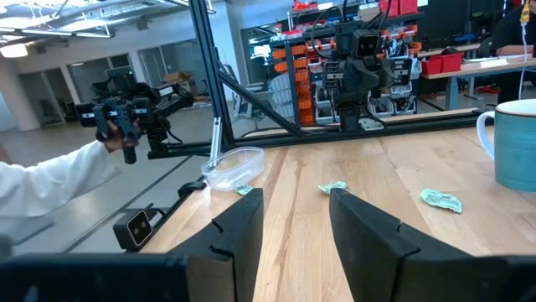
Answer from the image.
[request] If an object sitting exactly at the photo's centre swapped places with the pale green packet near (436, 198), which way would the pale green packet near (436, 198) move, left or right?
[reply] left
[request] Which direction, right or left, would a camera pan that heads toward the mug?
[reply] right
[request] A hand reaching in from which edge of the photo is more likely to knock the pale green packet near (436, 198), right or left?
[reply] right
[request] Would the centre of the photo get closer to the mug if the mug were nudged slightly rightward?
[reply] no
